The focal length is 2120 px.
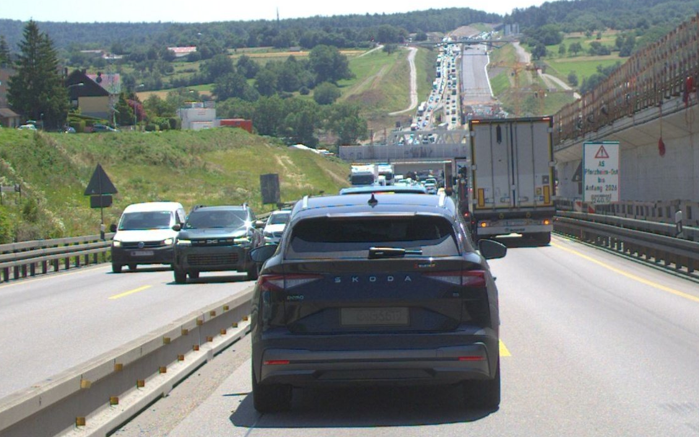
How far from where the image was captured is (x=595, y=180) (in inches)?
2763

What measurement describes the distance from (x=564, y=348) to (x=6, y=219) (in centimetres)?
3684

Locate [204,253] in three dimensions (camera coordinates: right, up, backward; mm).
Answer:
(-3188, -756, -46713)

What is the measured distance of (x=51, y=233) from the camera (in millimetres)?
64073

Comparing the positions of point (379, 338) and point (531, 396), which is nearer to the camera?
point (379, 338)

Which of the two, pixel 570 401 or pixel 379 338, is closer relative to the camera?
pixel 379 338

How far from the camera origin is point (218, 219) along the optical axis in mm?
49285

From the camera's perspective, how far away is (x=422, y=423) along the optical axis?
14.9m

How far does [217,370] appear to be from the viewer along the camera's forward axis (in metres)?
20.4

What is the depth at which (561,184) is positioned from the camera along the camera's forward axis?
65017 millimetres

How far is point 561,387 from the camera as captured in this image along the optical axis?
17.6 m

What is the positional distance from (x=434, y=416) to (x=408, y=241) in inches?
57.7

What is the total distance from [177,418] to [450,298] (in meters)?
2.48

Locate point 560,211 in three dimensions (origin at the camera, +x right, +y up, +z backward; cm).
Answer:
(652, 23, -6533)

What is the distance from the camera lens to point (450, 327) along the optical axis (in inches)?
568

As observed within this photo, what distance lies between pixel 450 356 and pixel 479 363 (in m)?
0.26

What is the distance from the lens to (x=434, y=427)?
1466 centimetres

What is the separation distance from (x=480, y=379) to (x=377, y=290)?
3.06 feet

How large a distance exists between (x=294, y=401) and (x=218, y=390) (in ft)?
11.4

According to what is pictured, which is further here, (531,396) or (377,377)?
(531,396)

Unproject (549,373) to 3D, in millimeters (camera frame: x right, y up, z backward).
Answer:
(1808, -1387, -19108)
